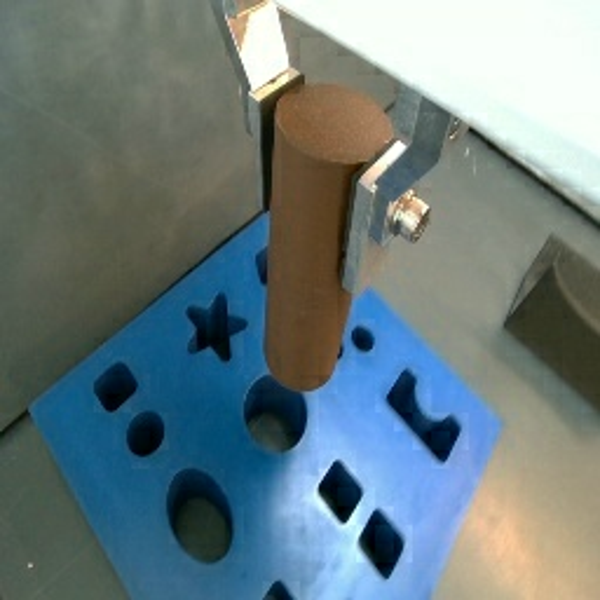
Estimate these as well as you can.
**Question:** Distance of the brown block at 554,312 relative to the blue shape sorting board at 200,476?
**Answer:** 33.5 centimetres

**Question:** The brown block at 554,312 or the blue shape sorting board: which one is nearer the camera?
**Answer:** The blue shape sorting board

